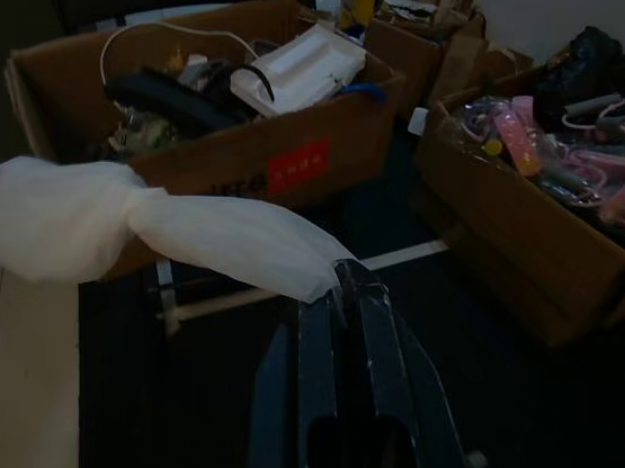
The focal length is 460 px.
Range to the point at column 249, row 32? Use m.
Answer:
~0.768 meters
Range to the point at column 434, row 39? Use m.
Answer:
~1.292 meters
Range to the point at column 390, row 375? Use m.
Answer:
~0.069 meters
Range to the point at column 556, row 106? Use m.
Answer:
~0.954 meters
